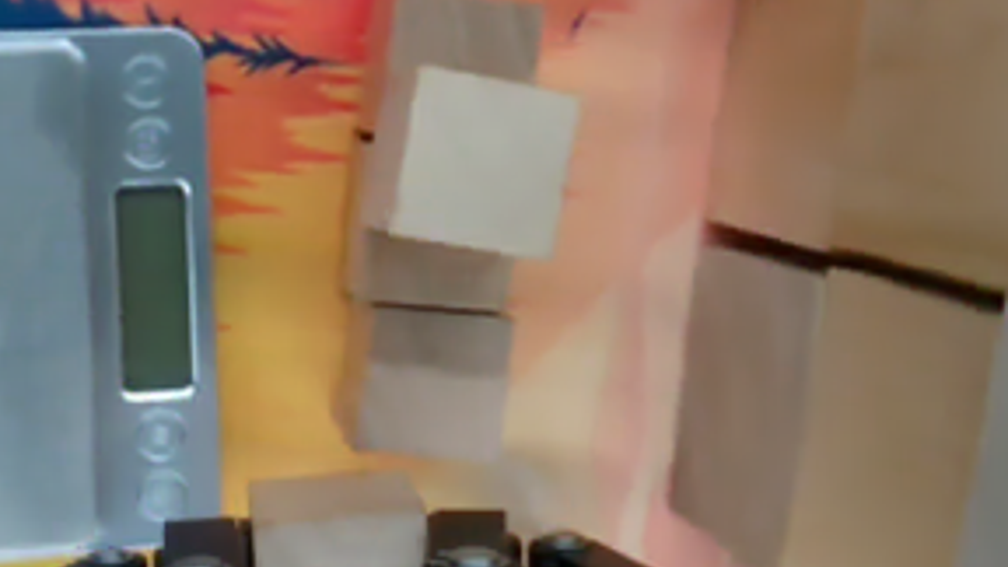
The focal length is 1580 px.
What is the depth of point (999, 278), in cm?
23.6
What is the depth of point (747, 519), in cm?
31.2
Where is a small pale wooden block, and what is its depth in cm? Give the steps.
Location: (477, 134)
Endpoints: (454, 244), (485, 79)
Size in pixels = √((485 − 454)² + (244 − 79)²) = 168 px
True size ≈ 3.0 cm
Depth = focal length × true size / size in pixels = 1580 × 3.0 / 168 = 28.2 cm
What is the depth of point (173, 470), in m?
0.321
